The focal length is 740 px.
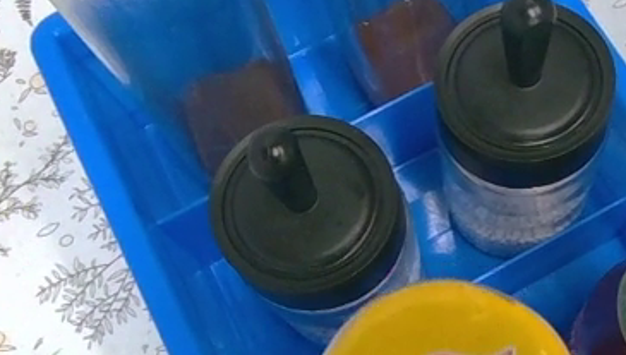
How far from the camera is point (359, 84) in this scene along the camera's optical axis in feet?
1.19

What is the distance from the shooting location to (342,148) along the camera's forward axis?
0.25 meters

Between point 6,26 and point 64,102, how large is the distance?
15.4 centimetres

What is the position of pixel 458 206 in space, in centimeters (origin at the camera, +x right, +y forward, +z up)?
(6.1, 30.4, -1.2)

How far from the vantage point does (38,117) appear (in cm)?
41.8

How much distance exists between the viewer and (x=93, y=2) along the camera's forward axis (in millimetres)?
221

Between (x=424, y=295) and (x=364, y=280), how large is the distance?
146mm

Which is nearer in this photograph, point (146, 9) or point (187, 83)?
point (146, 9)

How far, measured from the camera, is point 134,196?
0.30 m

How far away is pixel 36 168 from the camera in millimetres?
407

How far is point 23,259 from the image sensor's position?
389 mm

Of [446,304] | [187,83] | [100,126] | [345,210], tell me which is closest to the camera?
[446,304]

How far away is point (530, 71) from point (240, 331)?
18.6cm

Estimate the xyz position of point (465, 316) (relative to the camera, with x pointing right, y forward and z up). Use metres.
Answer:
(0.020, 0.094, -0.018)

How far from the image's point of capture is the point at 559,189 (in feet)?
0.84

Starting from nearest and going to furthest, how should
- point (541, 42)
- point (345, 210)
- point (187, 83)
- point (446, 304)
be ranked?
1. point (446, 304)
2. point (541, 42)
3. point (345, 210)
4. point (187, 83)

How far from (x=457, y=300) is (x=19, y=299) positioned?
327 millimetres

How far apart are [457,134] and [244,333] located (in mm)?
156

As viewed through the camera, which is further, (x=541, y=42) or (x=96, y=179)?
(x=96, y=179)

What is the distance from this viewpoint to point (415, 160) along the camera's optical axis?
35.6 centimetres

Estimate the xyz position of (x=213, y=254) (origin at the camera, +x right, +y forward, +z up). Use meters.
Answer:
(-0.043, 0.349, -0.036)

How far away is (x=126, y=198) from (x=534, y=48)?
0.520 ft

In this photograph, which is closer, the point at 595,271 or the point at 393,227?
the point at 393,227
